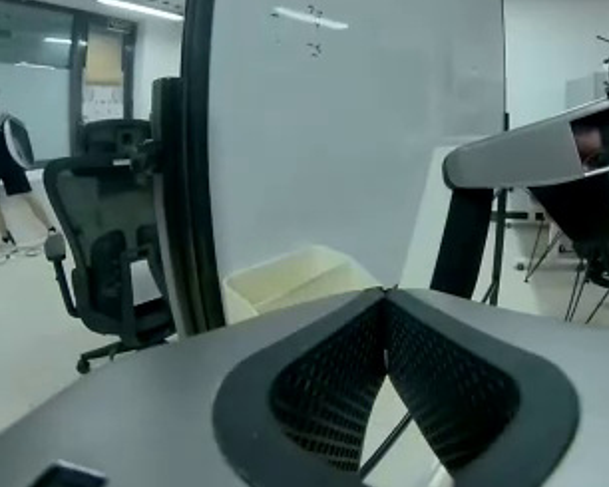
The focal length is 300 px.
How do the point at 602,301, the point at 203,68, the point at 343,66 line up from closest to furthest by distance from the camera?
1. the point at 203,68
2. the point at 343,66
3. the point at 602,301

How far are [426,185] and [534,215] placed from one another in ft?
9.234

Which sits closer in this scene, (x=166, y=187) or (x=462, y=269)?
(x=462, y=269)

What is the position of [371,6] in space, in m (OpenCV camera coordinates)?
(0.074, -0.307, 0.304)

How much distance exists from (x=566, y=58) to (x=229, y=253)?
11.359ft

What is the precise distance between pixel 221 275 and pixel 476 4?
2.978 ft

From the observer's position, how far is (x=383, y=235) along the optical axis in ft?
1.484

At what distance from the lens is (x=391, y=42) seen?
35.1 cm

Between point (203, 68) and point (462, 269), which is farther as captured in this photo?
point (203, 68)

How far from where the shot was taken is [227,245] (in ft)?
0.914

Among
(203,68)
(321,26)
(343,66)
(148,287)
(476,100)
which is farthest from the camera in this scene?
(148,287)

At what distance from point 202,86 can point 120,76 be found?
4540mm

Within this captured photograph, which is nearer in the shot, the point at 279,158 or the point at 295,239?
the point at 279,158

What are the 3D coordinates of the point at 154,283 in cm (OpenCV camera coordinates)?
(-54.8, 16.5, 115.2)

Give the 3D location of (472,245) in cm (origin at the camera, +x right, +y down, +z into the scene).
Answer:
(9.6, 0.6, 16.1)

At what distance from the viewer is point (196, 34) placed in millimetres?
197

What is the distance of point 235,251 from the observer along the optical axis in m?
0.286

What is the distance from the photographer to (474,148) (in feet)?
0.451

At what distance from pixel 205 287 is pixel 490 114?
3.146 feet

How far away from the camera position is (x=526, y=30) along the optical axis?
1925 millimetres

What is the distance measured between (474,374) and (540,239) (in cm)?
291.8

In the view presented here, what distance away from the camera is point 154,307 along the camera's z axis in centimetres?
117.7

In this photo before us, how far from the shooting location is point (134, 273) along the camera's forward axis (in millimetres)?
1096
